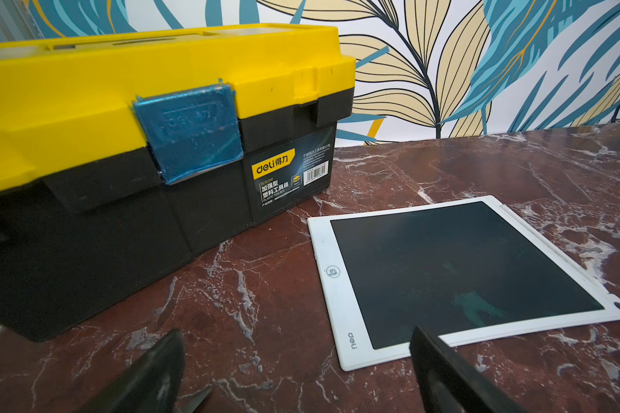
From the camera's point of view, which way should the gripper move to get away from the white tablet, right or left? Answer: left
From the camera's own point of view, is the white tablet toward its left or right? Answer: right
